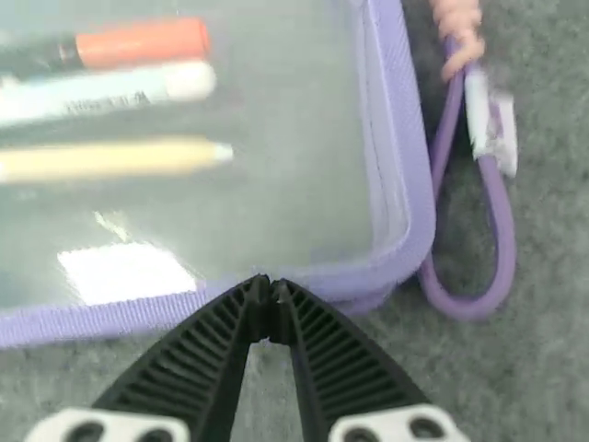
distance from camera to the spot at (335, 174)?
a: 15.6 centimetres
b: 57.6 centimetres
c: 29.9 centimetres
-> a
what is distance of the spot at (42, 86) to the camera
a: 29.3 centimetres
b: 16.9 centimetres
c: 9.8 centimetres
-> b
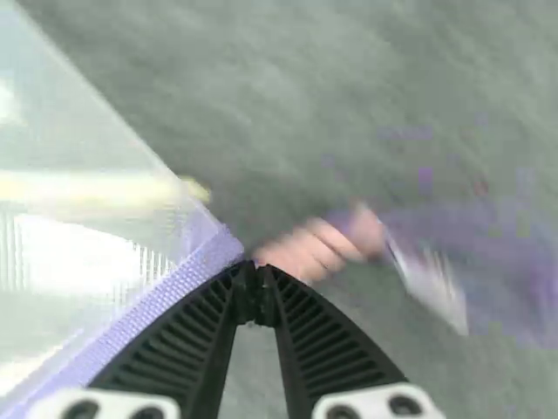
distance from camera to the spot at (506, 236)?
a: 9.5 centimetres
b: 29.8 centimetres
c: 16.8 centimetres
-> c
what is distance of the spot at (122, 363) to the camera
a: 8.4 centimetres
b: 38.1 centimetres
c: 81.0 centimetres
d: 17.9 centimetres
-> a
